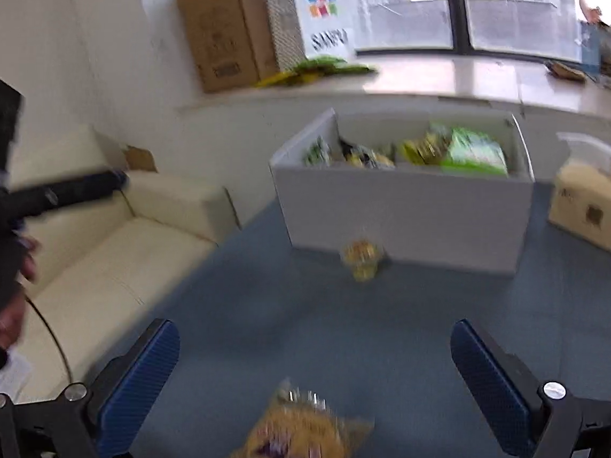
Looking at the small jelly cup, would the yellow wrapped cake have to come closer to the camera or go farther from it to end up there? -> farther
If the robot picked up the yellow wrapped cake, would it need to carry it left or right to reach the white box at x=402, y=210? -> right
Looking at the yellow wrapped cake, would the white box at x=402, y=210 have to come closer to the camera or go farther from it to end up there? -> closer
The small jelly cup narrower than 62 mm? True or false? -> true
